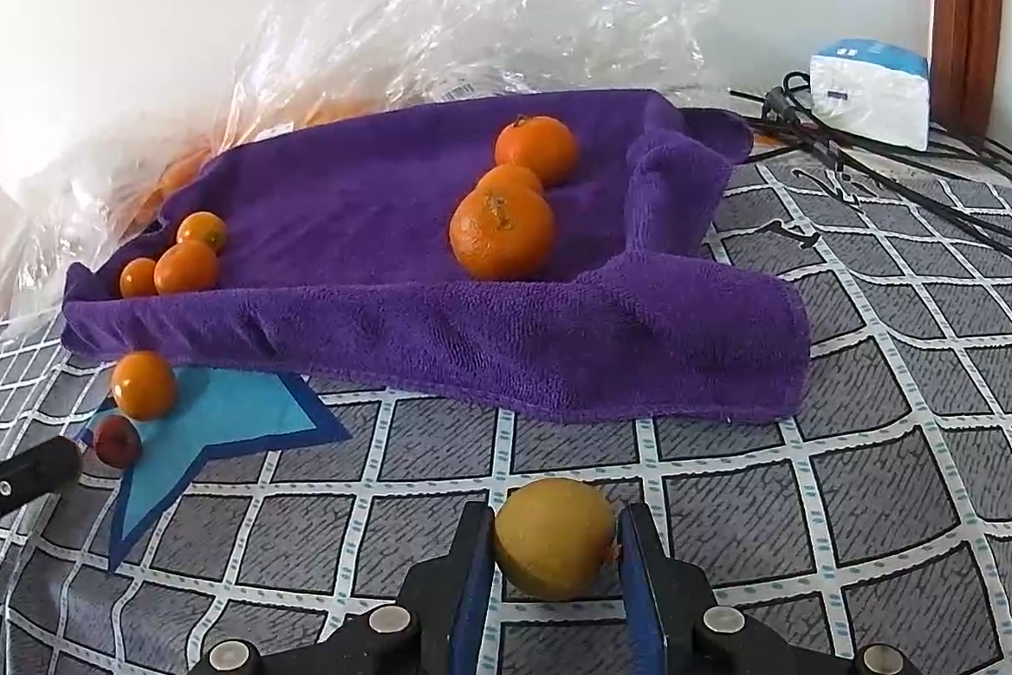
Q1. How wide must the gripper open to fit around the dull yellow fruit (mm)? Tell me briefly.
A1. Something like 25 millimetres.

Q2. Which of the purple towel or the dull yellow fruit is the shorter distance from the camera? Answer in a sentence.
A2. The nearer one is the dull yellow fruit.

